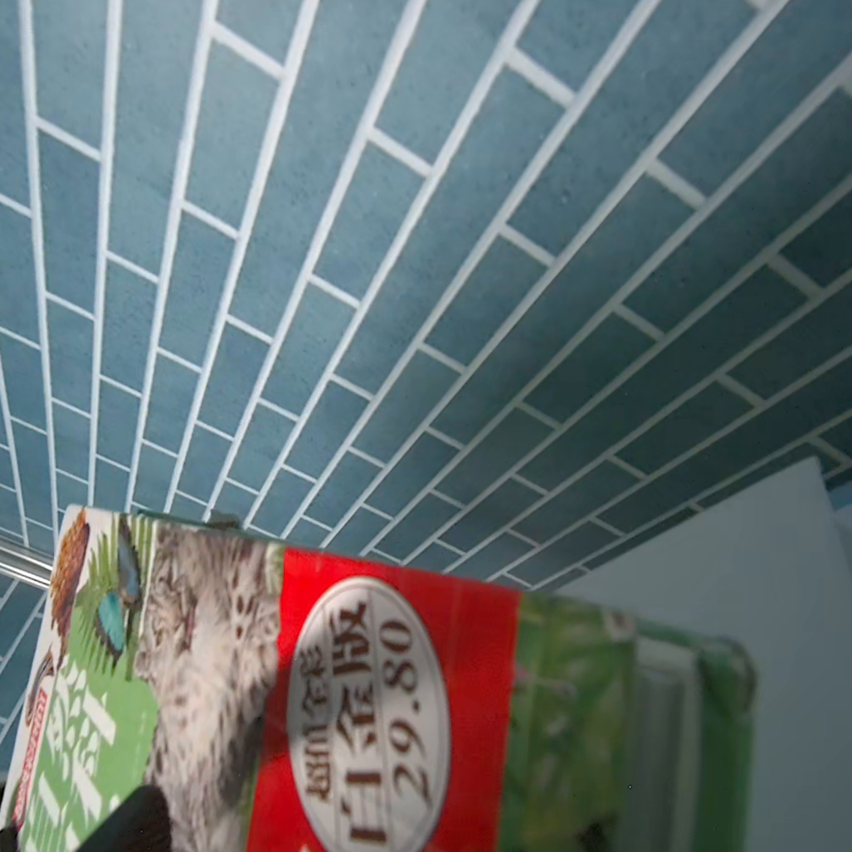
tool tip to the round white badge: 26 millimeters
